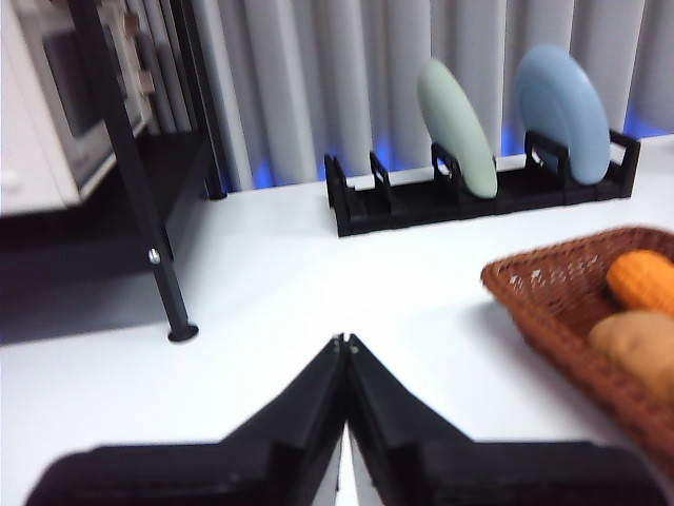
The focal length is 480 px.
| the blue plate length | 17 cm |
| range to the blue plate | 59 cm |
